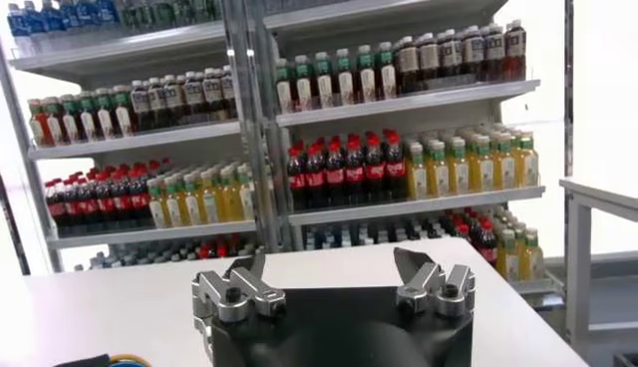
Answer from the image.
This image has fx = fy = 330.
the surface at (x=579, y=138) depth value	1.51 m
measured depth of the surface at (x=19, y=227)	2.09 m
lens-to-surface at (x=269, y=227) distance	1.10 m
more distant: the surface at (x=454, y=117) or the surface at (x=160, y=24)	the surface at (x=454, y=117)
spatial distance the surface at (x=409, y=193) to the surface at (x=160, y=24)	1.09 m
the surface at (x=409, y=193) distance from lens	1.19 m
